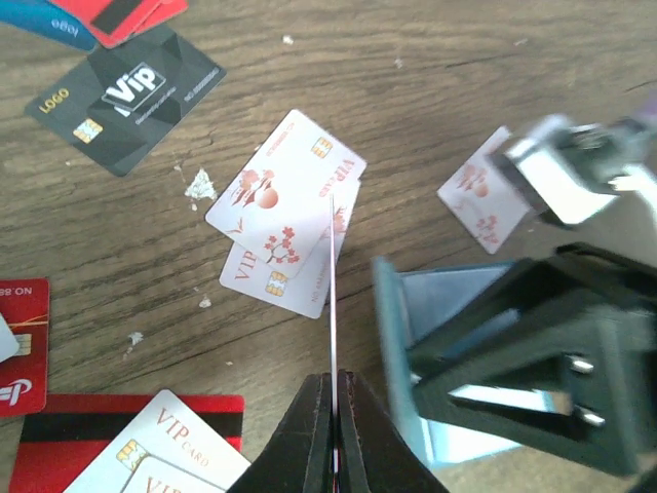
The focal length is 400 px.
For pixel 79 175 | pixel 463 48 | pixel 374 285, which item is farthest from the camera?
pixel 463 48

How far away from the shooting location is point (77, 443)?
160 millimetres

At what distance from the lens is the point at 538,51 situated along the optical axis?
0.32 metres

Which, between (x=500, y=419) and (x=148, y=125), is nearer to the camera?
(x=500, y=419)

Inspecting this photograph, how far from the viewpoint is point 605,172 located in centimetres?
13.7

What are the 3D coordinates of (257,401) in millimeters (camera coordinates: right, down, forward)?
(-35, 71, 188)

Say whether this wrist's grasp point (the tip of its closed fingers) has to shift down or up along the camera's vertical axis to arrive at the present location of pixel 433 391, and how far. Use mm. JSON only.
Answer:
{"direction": "down", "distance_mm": 23}

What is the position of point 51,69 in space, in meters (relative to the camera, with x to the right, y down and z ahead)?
(-0.137, -0.088, 0.194)

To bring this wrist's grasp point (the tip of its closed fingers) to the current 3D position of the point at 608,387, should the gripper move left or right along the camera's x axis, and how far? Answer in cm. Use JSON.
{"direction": "right", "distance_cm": 9.4}

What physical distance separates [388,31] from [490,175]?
4.74 inches

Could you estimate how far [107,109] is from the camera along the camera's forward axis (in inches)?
7.78

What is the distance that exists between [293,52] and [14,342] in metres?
0.21

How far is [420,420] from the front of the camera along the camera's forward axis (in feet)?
0.60

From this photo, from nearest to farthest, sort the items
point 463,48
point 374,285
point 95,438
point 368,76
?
point 95,438 < point 374,285 < point 368,76 < point 463,48

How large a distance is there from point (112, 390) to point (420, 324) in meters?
0.15

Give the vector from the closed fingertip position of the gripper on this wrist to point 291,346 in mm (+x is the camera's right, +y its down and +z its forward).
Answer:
(-21, 13, 104)

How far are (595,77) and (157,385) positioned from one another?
1.322 feet

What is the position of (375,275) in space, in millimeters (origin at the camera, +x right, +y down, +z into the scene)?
(24, 14, 225)

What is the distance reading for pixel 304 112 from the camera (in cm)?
23.5

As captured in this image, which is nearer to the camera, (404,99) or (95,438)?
(95,438)

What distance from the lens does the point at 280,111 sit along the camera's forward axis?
23.0 centimetres

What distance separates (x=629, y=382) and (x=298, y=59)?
229 mm

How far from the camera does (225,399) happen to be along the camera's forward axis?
18.3 centimetres

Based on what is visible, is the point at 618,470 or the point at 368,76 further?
the point at 368,76

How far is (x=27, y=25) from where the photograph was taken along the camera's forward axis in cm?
19.3

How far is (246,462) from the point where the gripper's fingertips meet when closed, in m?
0.11

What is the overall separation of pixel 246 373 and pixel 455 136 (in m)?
0.20
